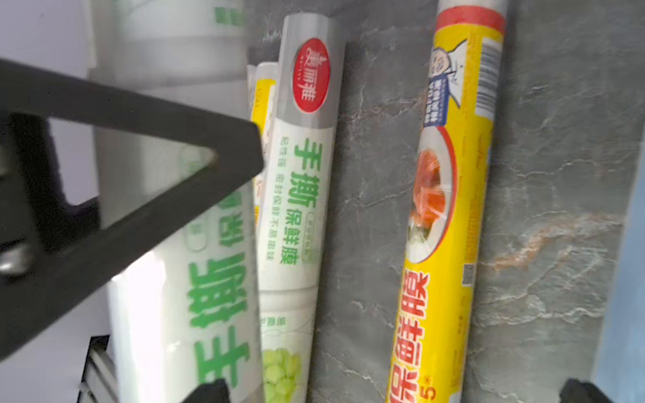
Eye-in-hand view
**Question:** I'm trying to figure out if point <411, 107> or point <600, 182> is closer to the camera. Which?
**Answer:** point <600, 182>

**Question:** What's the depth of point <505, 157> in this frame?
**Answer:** about 22 centimeters

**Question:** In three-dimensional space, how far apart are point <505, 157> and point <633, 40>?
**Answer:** about 8 centimeters

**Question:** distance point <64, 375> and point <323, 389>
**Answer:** about 45 centimeters

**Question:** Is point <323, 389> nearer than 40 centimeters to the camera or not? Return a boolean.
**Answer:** true

